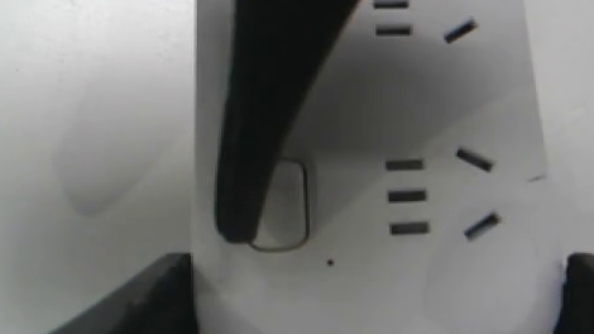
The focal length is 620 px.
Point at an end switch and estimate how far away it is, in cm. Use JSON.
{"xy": [288, 205], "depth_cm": 11.9}
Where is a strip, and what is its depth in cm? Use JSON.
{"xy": [392, 301], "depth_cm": 11.5}
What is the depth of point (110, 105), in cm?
15.4
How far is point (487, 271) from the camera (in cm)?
11.8
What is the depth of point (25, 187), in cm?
14.6
